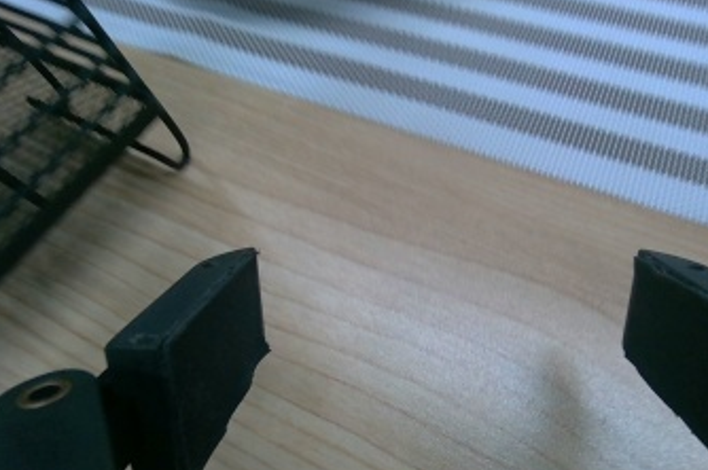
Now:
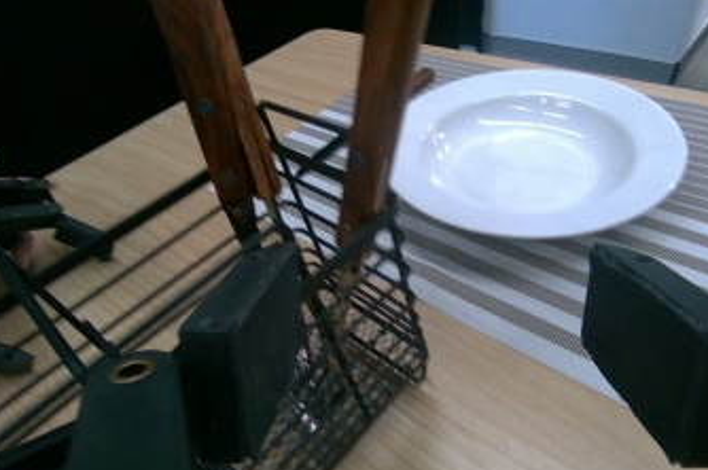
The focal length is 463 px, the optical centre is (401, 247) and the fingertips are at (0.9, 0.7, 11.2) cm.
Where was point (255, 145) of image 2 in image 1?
out of view
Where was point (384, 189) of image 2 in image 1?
out of view
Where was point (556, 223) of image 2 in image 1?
out of view
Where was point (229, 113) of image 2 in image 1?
out of view
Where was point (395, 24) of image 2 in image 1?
out of view
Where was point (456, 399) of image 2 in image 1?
[240, 182]
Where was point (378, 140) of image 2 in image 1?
out of view
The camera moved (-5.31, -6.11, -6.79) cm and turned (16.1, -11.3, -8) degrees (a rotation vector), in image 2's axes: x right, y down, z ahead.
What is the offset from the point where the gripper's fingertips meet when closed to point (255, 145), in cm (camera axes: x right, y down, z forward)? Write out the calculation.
In image 1: out of view, so can't triangulate
Depth by eye ≈ 18.1 cm
Right of the camera = (x - centre x) × depth / focal length = (255 - 401) × 18.1 / 463 = -5.7 cm
Down from the camera = (y - centre y) × depth / focal length = (145 - 247) × 18.1 / 463 = -4.0 cm
From the fingertips = (right, down, depth) - fingertips = (-5.7, -4.0, 18.1) - (0.9, 0.7, 11.2) = (-6.6, -4.7, 6.9) cm
Between the fingers? no
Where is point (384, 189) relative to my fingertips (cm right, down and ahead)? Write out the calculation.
In image 1: out of view, so can't triangulate
Depth by eye ≈ 14.5 cm
Right of the camera = (x - centre x) × depth / focal length = (384 - 401) × 14.5 / 463 = -0.5 cm
Down from the camera = (y - centre y) × depth / focal length = (189 - 247) × 14.5 / 463 = -1.8 cm
From the fingertips = (right, down, depth) - fingertips = (-0.5, -1.8, 14.5) - (0.9, 0.7, 11.2) = (-1.4, -2.5, 3.3) cm
Between the fingers? no
